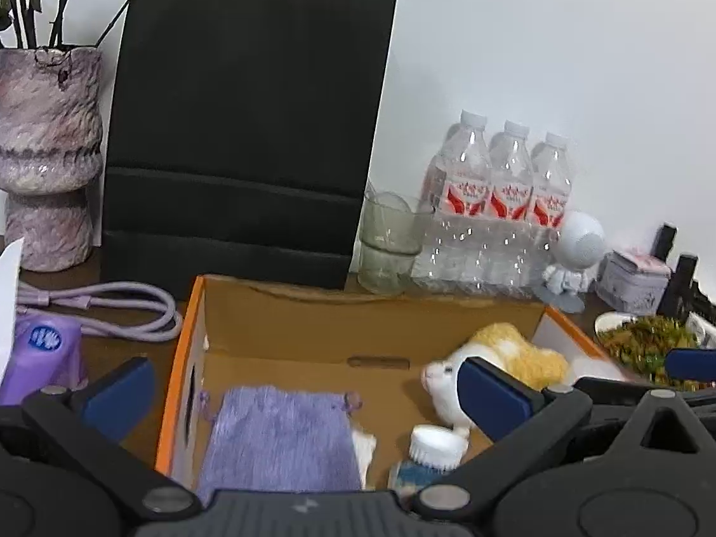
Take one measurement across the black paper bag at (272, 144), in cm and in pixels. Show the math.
Real size ≈ 24.9 cm
Edge pixels: (110, 121), (370, 158)
Apparent size = √((370 - 110)² + (158 - 121)²) = 263 px
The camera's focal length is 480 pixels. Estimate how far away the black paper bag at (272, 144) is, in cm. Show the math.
Depth = focal length · real size / apparent size = 480 · 24.9 / 263 = 45.4 cm
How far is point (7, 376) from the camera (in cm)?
21.1
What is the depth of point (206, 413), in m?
0.32
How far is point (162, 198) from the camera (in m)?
0.44
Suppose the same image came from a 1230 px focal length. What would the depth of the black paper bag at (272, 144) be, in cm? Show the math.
Depth = focal length · real size / apparent size = 1230 · 24.9 / 263 = 116.5 cm
